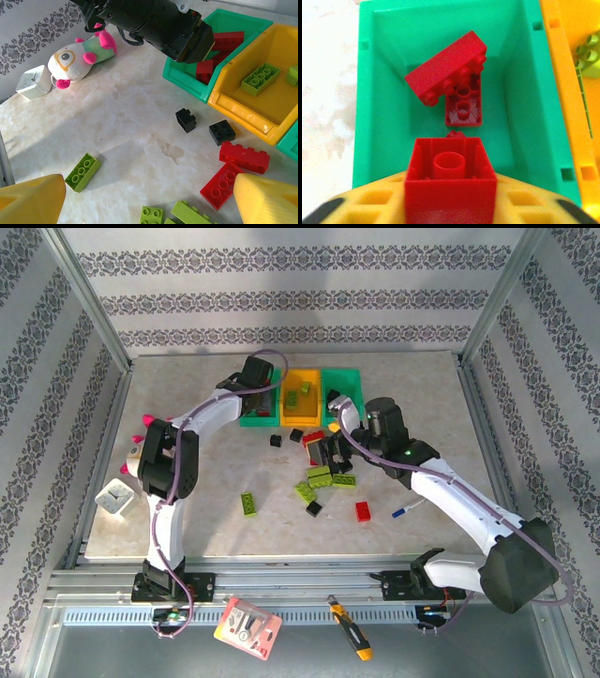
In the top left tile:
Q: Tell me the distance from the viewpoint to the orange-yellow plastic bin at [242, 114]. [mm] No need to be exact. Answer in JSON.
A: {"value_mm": 284}
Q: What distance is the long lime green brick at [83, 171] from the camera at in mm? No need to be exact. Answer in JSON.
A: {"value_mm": 341}
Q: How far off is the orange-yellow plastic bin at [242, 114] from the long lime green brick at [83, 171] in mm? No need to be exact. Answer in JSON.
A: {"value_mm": 294}
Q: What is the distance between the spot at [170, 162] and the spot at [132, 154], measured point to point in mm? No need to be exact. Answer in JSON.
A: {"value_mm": 75}
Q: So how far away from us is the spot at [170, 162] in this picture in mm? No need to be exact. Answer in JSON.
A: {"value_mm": 317}
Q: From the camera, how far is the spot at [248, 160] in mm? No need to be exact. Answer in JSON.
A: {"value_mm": 255}
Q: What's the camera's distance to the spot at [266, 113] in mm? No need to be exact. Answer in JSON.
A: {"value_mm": 310}
